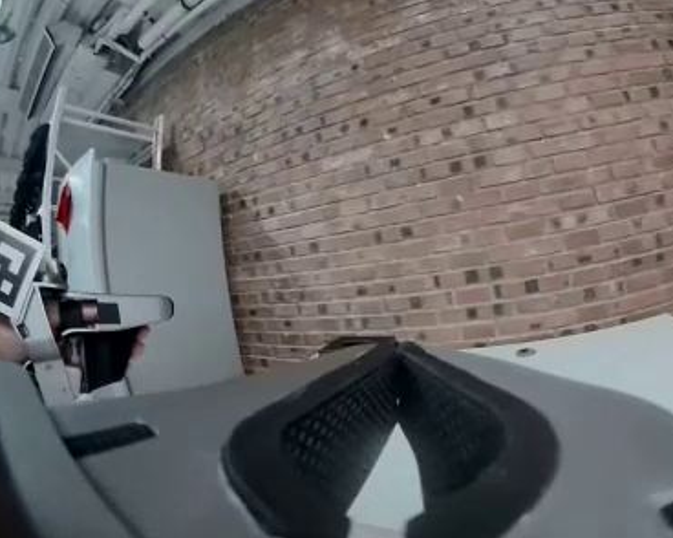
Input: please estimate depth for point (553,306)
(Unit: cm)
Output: It's about 68.3 centimetres away.
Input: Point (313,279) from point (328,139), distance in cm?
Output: Estimated: 52.9 centimetres.
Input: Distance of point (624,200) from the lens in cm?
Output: About 52.1 centimetres from the camera.
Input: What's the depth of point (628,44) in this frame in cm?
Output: It's roughly 38.0 centimetres from the lens.
